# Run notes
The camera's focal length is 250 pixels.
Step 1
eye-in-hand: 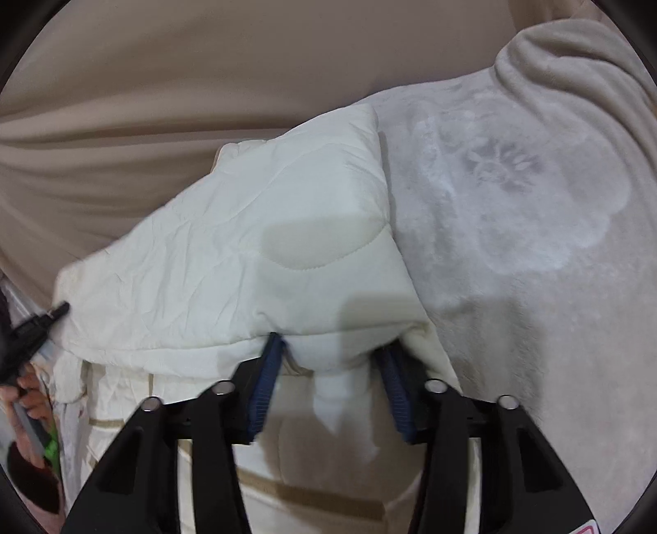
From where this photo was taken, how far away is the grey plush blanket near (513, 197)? It's roughly 5.3 in from the lens.
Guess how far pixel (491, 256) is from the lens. 5.1 in or so.
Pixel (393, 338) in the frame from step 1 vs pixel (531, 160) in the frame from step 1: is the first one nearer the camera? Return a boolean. true
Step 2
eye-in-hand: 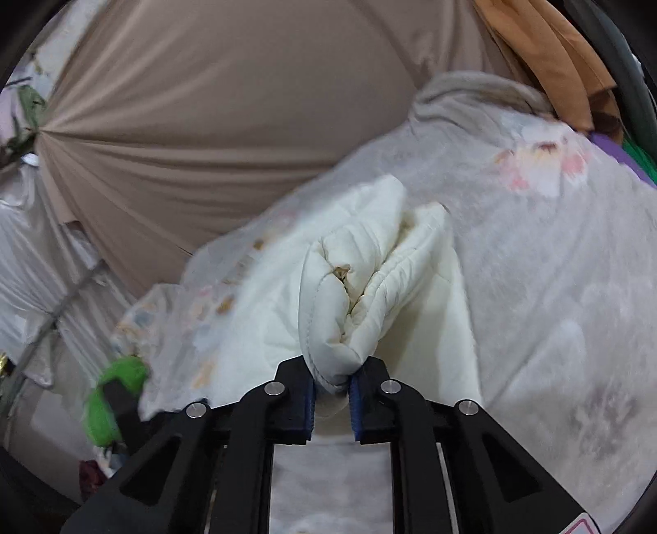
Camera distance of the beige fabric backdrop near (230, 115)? Somewhere near 21.5 in.
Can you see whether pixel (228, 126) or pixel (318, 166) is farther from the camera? Pixel (318, 166) is farther.
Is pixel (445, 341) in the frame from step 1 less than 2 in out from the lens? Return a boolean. false
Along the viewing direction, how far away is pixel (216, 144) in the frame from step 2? That's 23.8 in.
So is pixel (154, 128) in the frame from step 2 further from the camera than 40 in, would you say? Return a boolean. false
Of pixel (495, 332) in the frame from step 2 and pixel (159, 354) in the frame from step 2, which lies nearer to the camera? Closer: pixel (495, 332) in the frame from step 2
